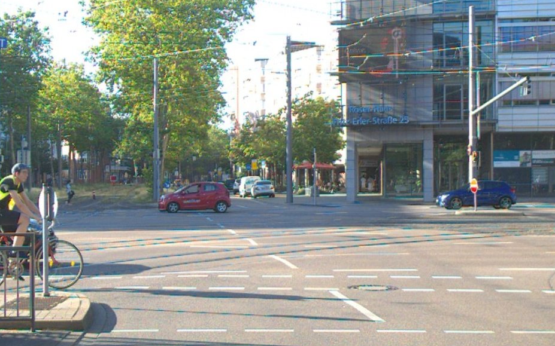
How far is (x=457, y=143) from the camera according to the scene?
68.2 metres

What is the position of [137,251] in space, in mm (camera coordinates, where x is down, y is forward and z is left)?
(1661, 21285, 3100)

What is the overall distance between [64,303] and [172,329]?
73.6 inches

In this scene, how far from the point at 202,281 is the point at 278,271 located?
85.6 inches

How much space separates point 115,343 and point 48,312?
1.56 m

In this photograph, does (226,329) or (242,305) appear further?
(242,305)

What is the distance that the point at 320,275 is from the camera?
52.6 feet

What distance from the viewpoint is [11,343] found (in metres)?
8.95

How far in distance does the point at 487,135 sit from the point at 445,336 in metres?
56.7

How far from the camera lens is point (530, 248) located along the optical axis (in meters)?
21.6

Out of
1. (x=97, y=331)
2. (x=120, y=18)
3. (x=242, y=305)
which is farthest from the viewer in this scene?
(x=120, y=18)

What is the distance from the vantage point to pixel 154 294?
13283mm

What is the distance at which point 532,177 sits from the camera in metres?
62.7

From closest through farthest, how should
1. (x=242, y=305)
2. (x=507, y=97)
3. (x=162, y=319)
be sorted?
(x=162, y=319)
(x=242, y=305)
(x=507, y=97)

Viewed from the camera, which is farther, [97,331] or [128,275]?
[128,275]

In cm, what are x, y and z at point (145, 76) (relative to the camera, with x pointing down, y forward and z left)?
(-655, 6820, 935)

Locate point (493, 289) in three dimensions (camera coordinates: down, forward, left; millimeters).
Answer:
(1614, 14101, -3134)

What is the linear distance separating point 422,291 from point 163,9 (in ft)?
176

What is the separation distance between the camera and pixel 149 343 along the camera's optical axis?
364 inches

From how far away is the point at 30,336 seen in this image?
31.2 ft

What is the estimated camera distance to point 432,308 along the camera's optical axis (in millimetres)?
12032

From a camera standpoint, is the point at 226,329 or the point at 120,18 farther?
the point at 120,18

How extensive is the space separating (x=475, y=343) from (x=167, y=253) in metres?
12.1
